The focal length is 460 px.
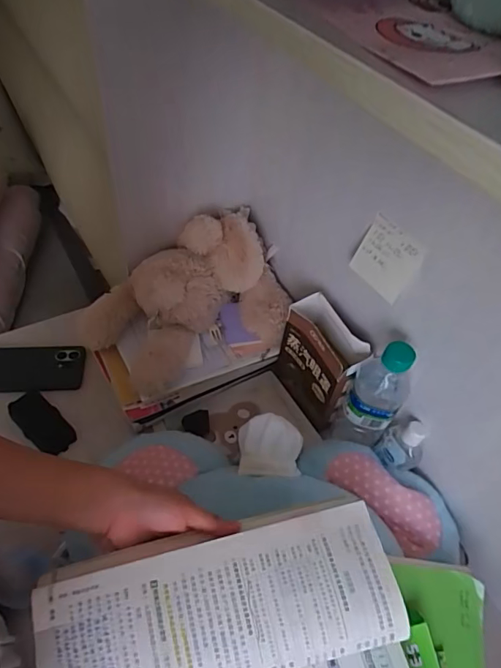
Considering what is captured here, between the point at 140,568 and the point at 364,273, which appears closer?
the point at 140,568

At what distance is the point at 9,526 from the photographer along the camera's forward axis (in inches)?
21.72

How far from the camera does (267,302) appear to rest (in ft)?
2.35

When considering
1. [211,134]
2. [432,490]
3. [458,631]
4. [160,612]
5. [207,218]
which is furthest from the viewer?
[211,134]

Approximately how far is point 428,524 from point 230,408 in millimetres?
293

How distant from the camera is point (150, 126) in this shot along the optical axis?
1.02 metres

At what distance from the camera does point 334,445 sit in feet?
1.99

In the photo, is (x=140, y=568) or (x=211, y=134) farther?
(x=211, y=134)

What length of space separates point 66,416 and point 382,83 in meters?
0.61

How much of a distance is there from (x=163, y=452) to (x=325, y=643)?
0.941 ft

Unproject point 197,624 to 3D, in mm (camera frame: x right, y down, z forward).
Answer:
(-43, 231, 368)

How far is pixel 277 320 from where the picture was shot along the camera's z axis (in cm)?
69.7

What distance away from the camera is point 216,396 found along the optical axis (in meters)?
0.69

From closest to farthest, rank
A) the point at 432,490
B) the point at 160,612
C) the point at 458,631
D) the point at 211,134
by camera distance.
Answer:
the point at 160,612, the point at 458,631, the point at 432,490, the point at 211,134

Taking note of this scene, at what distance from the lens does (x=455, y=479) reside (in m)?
0.55

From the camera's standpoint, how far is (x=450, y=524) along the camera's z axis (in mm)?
561

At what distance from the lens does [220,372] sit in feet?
2.22

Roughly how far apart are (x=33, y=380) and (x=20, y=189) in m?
0.81

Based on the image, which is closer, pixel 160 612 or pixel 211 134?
pixel 160 612

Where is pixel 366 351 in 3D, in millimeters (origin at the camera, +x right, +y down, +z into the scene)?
(141, 21, 581)

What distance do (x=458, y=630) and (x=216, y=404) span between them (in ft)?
1.25

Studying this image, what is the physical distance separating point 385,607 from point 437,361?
0.26 metres

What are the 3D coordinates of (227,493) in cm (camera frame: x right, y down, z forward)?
(-2.9, 18.8, 54.9)
